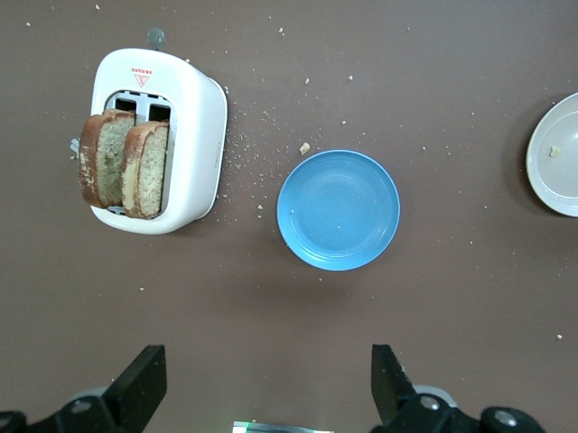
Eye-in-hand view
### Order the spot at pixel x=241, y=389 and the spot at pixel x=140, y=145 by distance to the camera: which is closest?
spot at pixel x=140, y=145

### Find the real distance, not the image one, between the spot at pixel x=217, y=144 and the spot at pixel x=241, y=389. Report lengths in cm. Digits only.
45.3

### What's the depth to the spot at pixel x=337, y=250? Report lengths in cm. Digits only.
59.4

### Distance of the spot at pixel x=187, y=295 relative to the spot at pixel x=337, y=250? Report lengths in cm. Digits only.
27.8

